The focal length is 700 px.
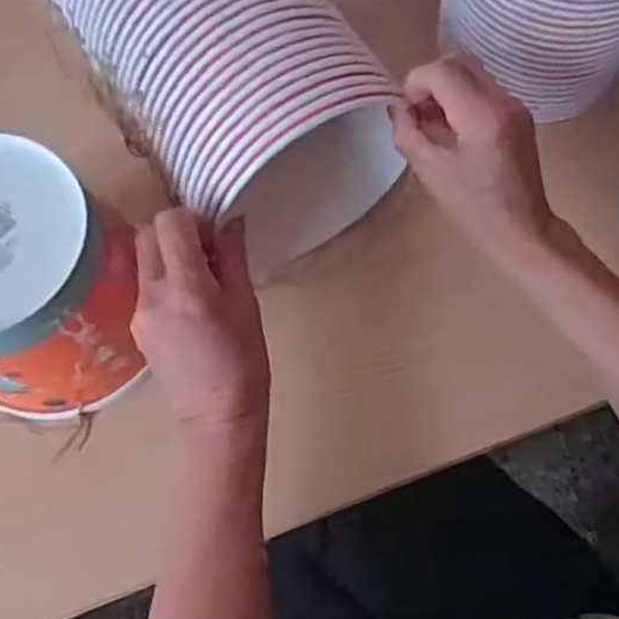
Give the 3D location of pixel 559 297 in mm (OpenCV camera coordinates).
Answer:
(151, -7, 409)

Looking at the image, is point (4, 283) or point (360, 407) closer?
point (4, 283)

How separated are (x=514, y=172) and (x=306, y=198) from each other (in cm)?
16.7

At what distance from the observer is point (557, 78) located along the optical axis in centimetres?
51.7

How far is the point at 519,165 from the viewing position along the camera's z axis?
0.397 metres

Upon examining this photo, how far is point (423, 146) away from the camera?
1.427 feet

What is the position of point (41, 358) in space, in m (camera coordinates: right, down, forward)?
(-0.160, 0.030, 0.445)

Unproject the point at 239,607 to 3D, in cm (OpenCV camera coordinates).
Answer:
(-3.6, 16.1, 38.6)

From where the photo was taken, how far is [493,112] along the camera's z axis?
38.7 centimetres

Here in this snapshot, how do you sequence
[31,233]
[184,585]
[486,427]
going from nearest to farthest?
[184,585] → [31,233] → [486,427]

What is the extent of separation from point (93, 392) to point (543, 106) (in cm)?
40.2

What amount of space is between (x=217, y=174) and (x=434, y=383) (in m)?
0.206

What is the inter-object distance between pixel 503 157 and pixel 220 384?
0.207 m

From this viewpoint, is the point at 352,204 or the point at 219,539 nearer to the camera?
the point at 219,539

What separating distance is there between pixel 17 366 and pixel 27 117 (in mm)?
479

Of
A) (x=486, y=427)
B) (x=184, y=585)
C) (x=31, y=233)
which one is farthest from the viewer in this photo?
(x=486, y=427)

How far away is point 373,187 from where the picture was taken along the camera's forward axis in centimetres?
52.1

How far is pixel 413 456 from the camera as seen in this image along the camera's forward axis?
48.8 centimetres

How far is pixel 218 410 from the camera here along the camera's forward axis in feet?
1.328

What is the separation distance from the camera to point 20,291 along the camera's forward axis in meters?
0.414

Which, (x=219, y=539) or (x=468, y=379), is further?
(x=468, y=379)

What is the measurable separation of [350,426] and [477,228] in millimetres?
171

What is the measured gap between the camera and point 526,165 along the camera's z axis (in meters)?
0.403
